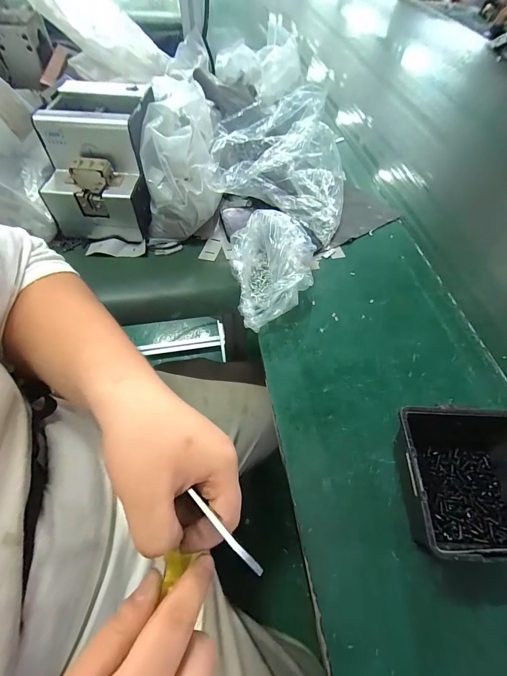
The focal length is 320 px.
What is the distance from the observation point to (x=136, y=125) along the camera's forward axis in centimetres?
42.2

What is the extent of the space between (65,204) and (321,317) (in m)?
0.39

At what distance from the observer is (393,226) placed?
0.55m

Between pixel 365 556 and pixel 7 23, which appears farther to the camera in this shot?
pixel 7 23

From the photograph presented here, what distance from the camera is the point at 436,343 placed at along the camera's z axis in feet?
1.36

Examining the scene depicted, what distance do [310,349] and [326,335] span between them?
0.108ft

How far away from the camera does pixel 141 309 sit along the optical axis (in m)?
0.45

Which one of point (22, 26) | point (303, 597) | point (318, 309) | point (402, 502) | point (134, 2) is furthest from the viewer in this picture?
point (134, 2)

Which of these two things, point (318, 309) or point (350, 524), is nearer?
point (350, 524)

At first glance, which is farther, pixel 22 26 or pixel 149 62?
pixel 149 62

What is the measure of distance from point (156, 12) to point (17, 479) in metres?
1.99

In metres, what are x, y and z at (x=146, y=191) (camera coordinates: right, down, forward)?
(-0.152, -0.209, 0.459)

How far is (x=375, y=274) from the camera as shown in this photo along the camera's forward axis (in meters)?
0.49

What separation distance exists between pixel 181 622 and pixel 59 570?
133 mm

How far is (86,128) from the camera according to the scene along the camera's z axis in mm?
416

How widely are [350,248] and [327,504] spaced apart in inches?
14.84

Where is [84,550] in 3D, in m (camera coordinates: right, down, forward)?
(-0.136, 0.171, 0.259)

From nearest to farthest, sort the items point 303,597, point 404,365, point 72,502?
point 72,502, point 404,365, point 303,597

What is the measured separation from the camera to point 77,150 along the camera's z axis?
1.439 feet

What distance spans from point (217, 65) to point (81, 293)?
68.4 cm

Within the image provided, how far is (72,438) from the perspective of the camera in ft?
1.04

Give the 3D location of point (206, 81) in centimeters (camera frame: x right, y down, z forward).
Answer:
(-8.1, -44.4, 55.7)

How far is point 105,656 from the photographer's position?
0.526 feet
